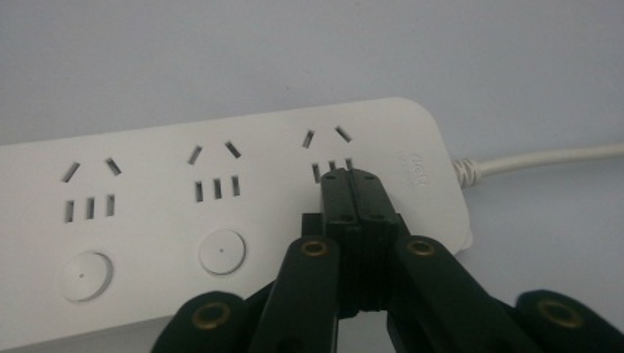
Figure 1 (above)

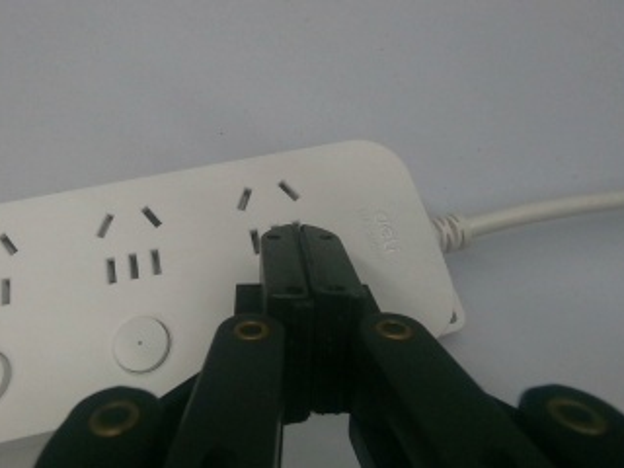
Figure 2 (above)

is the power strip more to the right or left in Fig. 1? left
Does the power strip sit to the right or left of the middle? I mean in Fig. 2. left
